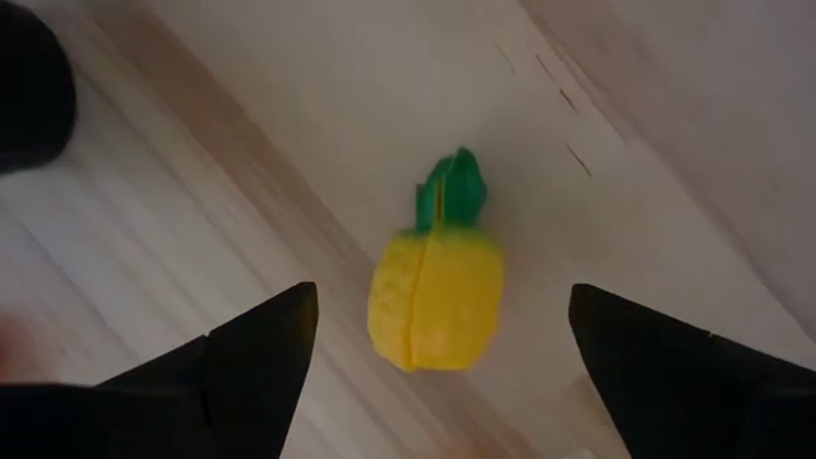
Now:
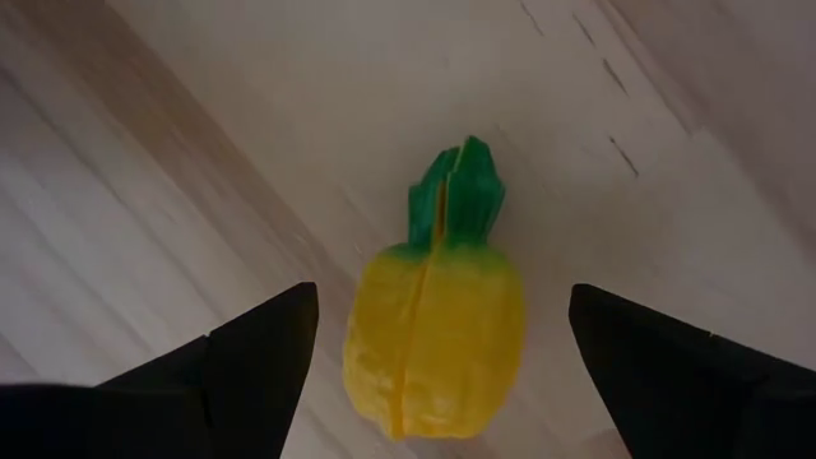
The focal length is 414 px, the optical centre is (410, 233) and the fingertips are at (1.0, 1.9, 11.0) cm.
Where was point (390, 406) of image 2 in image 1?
[403, 342]
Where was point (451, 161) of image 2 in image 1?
[447, 166]
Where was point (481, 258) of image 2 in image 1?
[470, 237]
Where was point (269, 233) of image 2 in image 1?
[309, 225]
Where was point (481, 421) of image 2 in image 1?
[471, 357]
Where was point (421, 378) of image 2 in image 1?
[425, 323]
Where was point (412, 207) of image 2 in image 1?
[417, 197]
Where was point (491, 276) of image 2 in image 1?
[478, 249]
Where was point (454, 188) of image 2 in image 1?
[448, 187]
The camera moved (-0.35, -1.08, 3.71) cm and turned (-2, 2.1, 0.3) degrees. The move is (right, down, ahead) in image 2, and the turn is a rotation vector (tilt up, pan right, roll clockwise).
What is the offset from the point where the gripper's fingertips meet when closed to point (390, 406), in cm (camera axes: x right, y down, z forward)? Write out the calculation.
Same point in image 1: (403, 342)
Lens distortion: small
With the camera's turn undone = (403, 342) rotated by (2, -2.1, -0.3) degrees = (388, 327)
Parallax in y = 327 - 406 = -79 px
Pixels from centre = 327 - 233 = 94 px
Depth = (focal length * move down - pixels from centre * move ahead) / parallax = (414 * (-1.08) - 94 * 3.71) / (-79) = (-447.12 - 348.74) / (-79) = -795.86 / (-79) = 10.1 cm
Right of the camera = (x - centre x) * depth / focal length = (390 - 410) * 10.1 / 414 = -0.5 cm
Down from the camera = (y - centre y) * depth / focal length = (406 - 233) * 10.1 / 414 = 4.2 cm
Offset = (right, down, depth) - fingertips = (-0.5, 4.2, 10.1) - (1.0, 1.9, 11.0) = (-1.5, 2.3, -0.9) cm
Between the fingers? no
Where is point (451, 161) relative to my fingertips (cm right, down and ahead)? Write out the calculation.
Same point in image 1: (447, 166)
Lens distortion: small, but there's too little parallax to triangulate reliably
Depth ~ 11.0 cm
Right of the camera = (x - centre x) * depth / focal length = (451 - 410) * 11.0 / 414 = 1.1 cm
Down from the camera = (y - centre y) * depth / focal length = (161 - 233) * 11.0 / 414 = -1.9 cm
Offset = (right, down, depth) - fingertips = (1.1, -1.9, 11.0) - (1.0, 1.9, 11.0) = (0.1, -3.8, 0.0) cm
Between the fingers? no
